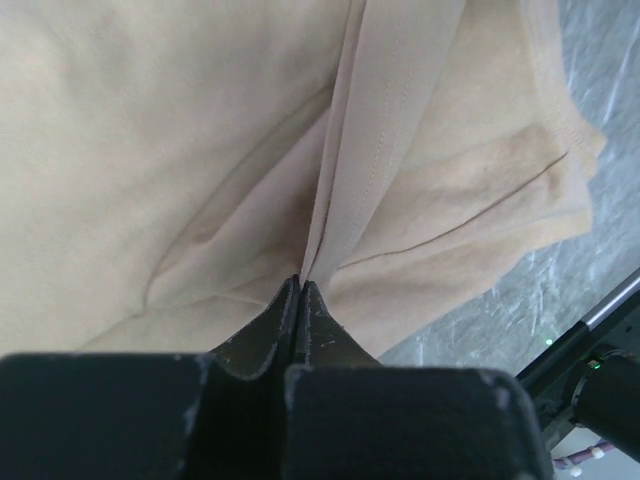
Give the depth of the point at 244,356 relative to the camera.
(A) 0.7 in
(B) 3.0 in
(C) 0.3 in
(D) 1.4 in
B
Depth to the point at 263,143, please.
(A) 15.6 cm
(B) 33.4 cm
A
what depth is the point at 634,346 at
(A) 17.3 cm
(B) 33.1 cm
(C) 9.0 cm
B
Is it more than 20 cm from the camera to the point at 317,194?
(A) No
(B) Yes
A
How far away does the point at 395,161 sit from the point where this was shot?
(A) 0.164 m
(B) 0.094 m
A
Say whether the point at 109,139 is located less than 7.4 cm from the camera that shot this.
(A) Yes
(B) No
B
